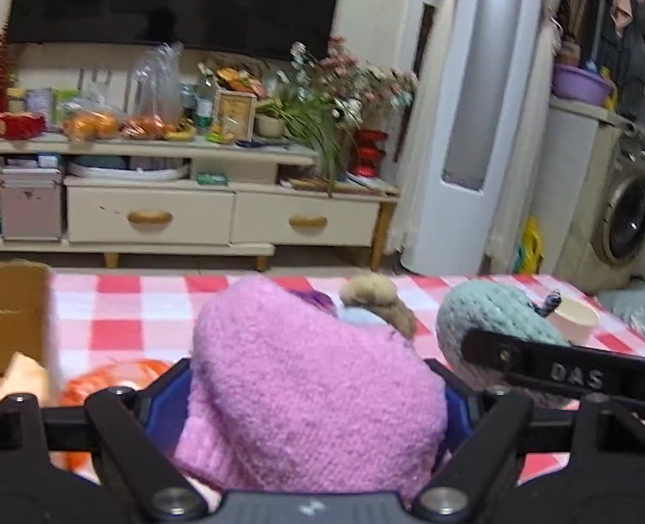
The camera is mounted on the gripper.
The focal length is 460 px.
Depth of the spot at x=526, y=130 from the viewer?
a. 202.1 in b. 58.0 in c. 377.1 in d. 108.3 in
b
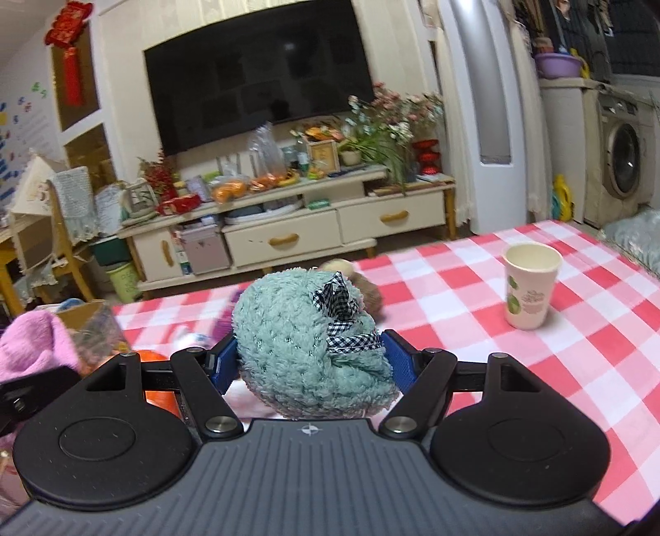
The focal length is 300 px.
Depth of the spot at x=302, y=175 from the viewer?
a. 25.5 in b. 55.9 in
b
